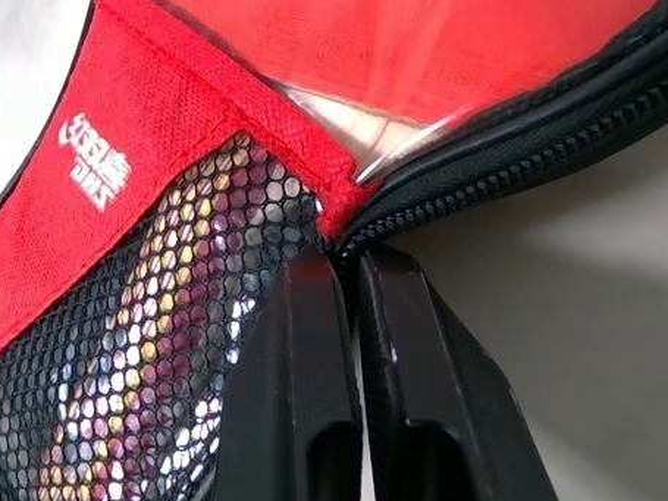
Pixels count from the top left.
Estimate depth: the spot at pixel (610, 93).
72 millimeters
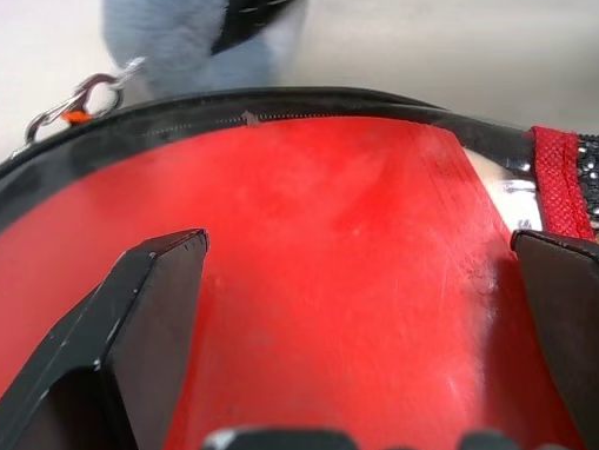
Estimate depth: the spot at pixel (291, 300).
107 millimeters
